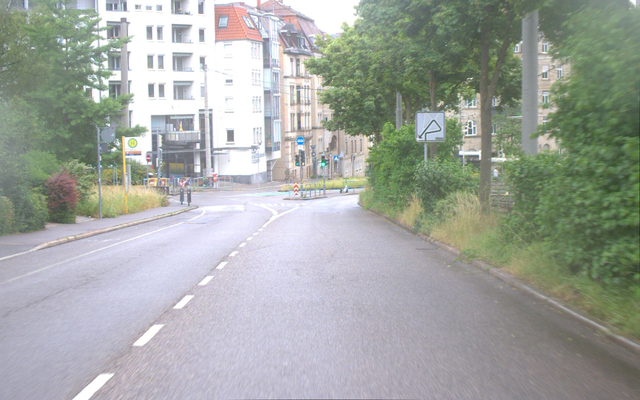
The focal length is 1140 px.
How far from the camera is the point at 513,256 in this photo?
1810cm

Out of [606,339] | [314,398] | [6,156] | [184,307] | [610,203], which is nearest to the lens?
[314,398]

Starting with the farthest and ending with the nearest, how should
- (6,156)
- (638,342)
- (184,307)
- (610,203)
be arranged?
(6,156)
(184,307)
(610,203)
(638,342)

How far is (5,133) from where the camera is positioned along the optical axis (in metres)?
29.6

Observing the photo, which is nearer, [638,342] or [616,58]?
[638,342]

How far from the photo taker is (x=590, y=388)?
8322mm

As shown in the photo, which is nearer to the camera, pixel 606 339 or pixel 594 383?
pixel 594 383

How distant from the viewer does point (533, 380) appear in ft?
28.0

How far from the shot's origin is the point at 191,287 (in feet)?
52.3

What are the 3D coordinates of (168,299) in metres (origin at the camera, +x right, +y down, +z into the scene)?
(-1.89, 1.30, 14.43)

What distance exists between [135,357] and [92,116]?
49106 millimetres

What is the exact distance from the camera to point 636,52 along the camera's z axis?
10823 millimetres

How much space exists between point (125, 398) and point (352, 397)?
1575 mm

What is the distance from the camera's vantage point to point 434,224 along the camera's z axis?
92.5 feet

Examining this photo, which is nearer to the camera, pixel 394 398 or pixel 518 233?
pixel 394 398

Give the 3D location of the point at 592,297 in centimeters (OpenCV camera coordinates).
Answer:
(279, 102, 1160)

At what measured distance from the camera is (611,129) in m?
11.8

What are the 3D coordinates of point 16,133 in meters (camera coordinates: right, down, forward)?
(-8.37, -1.71, 31.70)

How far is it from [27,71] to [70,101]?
889cm

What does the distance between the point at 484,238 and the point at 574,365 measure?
41.3ft

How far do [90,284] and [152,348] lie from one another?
282 inches

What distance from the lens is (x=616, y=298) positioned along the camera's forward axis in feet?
34.5

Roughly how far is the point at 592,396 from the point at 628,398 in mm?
241
